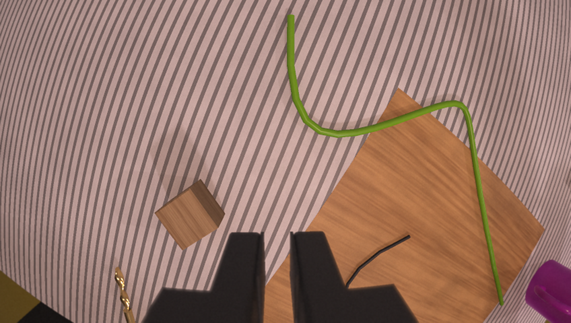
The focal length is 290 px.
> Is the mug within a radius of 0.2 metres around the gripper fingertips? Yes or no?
no
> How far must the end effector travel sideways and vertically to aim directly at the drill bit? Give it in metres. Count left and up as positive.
0.155, -0.122
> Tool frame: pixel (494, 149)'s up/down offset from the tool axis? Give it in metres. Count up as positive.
0.022
